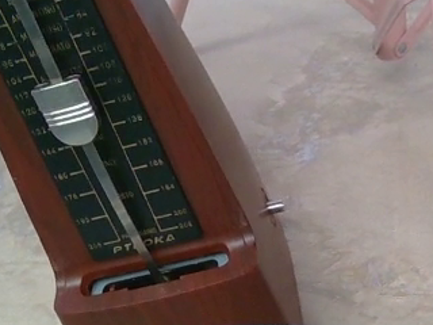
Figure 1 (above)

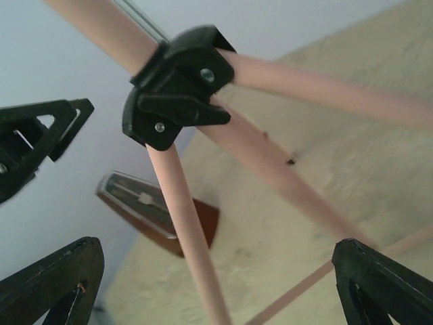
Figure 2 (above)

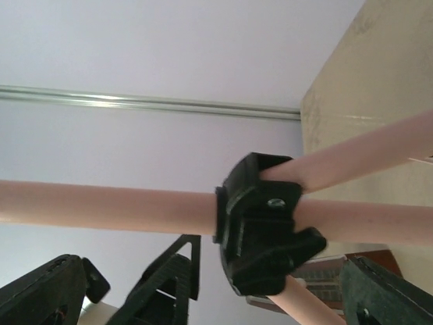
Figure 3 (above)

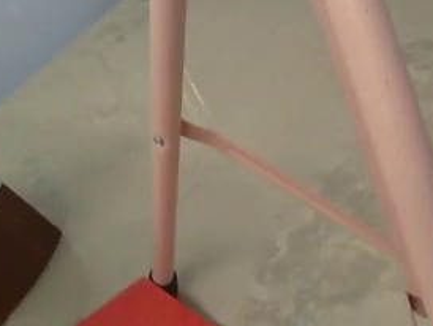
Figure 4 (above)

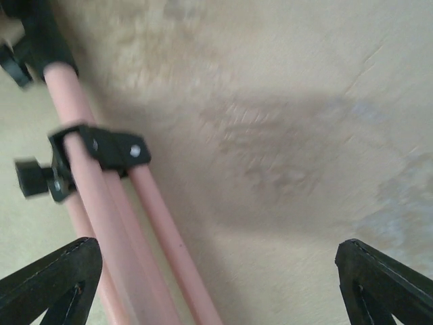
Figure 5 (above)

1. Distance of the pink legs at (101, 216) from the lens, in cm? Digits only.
12.0
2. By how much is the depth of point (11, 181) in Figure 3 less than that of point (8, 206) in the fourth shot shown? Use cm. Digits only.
34.2
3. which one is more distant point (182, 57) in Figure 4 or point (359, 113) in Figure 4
point (182, 57) in Figure 4
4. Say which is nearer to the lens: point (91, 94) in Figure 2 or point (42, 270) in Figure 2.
point (42, 270) in Figure 2
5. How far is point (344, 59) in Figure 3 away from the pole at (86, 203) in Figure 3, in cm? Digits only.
61.2
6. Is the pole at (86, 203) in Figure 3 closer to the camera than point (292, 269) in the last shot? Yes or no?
Yes
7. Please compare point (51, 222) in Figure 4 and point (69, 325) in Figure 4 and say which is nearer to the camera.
point (69, 325) in Figure 4
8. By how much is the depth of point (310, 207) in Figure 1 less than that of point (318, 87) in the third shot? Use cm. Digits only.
43.0
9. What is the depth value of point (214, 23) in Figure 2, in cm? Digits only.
66.9
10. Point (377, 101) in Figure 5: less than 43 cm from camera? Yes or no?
Yes
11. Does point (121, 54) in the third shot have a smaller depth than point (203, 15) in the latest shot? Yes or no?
No
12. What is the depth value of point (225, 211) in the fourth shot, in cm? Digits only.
44.5
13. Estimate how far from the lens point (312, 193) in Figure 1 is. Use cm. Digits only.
30.5
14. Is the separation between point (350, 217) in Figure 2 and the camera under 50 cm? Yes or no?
Yes
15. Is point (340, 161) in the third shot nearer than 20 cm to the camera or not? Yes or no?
Yes
